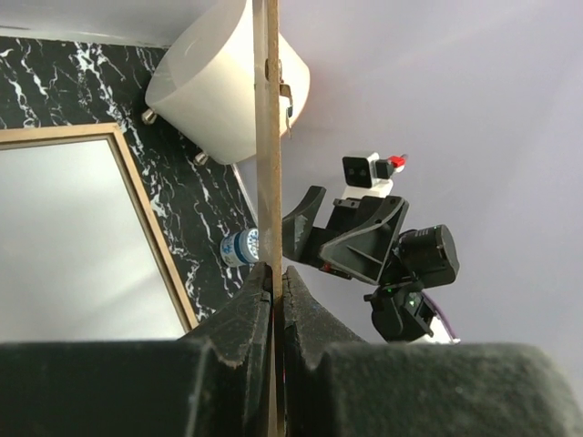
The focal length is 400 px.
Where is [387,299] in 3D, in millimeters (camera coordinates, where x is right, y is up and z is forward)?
(124, -106, 511)

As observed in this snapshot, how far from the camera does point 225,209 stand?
2.652 ft

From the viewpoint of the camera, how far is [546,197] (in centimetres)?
65.6

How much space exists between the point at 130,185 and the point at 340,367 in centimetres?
64.9

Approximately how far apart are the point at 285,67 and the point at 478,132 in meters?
0.34

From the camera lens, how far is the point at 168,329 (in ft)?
2.01

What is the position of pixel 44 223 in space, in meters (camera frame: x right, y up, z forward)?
(-0.321, -0.007, 0.499)

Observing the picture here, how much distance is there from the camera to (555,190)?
0.65m

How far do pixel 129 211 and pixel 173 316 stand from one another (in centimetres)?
18.1

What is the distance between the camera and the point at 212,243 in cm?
75.3

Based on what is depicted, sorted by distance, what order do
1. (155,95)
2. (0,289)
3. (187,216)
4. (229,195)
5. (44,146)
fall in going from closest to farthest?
(0,289)
(44,146)
(155,95)
(187,216)
(229,195)

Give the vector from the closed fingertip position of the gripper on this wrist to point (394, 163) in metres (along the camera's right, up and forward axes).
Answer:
(0.132, 0.087, 0.338)

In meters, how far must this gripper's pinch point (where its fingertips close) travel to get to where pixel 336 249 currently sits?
0.24

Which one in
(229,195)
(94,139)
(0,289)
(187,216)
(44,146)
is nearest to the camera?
(0,289)

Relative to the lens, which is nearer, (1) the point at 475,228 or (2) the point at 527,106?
(2) the point at 527,106

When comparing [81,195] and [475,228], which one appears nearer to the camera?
[81,195]

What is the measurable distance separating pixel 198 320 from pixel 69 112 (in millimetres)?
387

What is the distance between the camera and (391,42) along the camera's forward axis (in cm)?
69.1

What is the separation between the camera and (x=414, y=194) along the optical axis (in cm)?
75.6

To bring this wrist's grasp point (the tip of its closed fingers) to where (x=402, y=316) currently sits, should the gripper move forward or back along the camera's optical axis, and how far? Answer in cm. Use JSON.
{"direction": "forward", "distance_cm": 36.1}

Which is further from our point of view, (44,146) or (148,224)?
(148,224)

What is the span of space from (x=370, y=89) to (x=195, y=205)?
391 millimetres

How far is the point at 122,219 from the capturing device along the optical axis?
1.965ft

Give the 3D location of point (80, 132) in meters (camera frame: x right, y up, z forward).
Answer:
(-0.310, 0.126, 0.569)

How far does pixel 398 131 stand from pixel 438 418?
2.459ft

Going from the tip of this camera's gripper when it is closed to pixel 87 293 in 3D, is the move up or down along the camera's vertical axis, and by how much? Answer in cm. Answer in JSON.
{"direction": "down", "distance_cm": 8.3}

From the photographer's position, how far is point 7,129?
484 millimetres
